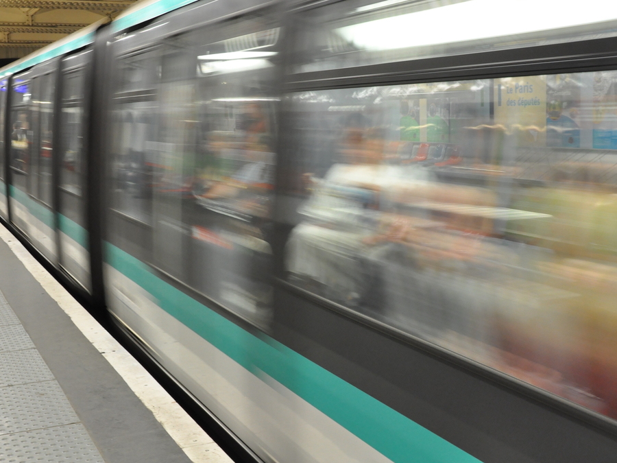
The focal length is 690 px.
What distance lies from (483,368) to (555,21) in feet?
2.74

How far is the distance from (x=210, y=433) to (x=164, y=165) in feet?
4.77

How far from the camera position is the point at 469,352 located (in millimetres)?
1768

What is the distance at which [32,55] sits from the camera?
8.41 metres

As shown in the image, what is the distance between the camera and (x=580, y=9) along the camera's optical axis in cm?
144

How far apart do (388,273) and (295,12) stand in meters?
1.02

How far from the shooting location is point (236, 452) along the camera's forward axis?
10.5 feet

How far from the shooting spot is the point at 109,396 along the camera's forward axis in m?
3.58

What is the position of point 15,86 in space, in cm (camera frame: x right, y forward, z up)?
(-391, 931, 193)

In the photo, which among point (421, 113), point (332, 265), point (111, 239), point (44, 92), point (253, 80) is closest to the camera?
point (421, 113)

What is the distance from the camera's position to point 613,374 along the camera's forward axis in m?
1.40

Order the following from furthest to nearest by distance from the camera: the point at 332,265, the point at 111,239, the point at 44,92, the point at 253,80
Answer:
the point at 44,92
the point at 111,239
the point at 253,80
the point at 332,265

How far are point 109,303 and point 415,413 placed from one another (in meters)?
3.81

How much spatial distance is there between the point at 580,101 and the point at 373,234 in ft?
2.65

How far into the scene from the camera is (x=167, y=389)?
4.08 meters

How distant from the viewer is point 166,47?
12.2 ft

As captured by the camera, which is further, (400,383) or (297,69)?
(297,69)

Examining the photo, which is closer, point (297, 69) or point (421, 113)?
point (421, 113)

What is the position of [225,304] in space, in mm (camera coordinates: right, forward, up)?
(-370, 3109, -325)

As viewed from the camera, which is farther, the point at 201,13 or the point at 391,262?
the point at 201,13

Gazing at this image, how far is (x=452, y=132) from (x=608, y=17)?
49 centimetres

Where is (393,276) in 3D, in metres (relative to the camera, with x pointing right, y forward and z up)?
(0.25, 2.04, -0.13)

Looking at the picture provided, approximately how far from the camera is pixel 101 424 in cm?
325
